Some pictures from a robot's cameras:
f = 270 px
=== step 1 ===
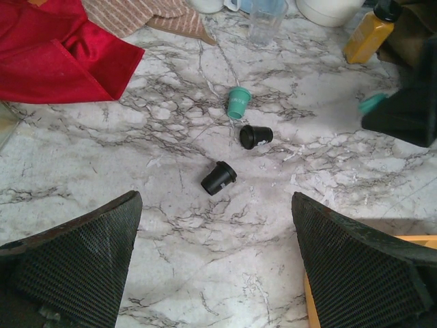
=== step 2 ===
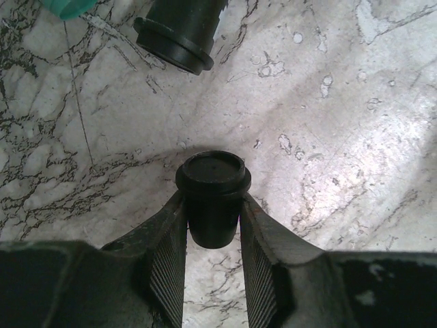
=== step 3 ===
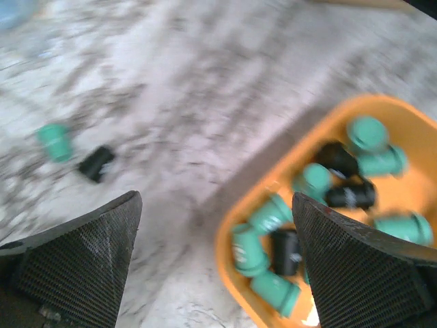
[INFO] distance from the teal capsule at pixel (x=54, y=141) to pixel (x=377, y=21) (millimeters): 455
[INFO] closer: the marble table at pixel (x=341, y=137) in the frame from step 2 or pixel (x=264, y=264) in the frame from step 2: pixel (x=264, y=264) in the frame from step 2
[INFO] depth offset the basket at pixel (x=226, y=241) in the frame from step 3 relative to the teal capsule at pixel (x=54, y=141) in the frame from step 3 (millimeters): -73
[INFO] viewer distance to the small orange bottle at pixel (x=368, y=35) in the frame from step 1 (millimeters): 460
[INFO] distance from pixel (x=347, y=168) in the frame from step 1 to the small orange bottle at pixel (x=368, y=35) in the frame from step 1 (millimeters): 244
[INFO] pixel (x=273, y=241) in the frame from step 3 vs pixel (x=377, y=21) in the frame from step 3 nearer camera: pixel (x=273, y=241) in the frame from step 3
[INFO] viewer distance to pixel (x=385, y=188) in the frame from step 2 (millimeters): 144
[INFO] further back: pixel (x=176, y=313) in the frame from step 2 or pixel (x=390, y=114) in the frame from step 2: pixel (x=390, y=114) in the frame from step 2
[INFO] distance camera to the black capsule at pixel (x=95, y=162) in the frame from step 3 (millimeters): 306
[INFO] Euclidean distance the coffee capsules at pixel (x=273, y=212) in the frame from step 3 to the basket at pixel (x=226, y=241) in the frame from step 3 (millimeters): 58
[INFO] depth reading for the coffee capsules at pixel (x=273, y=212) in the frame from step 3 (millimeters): 272
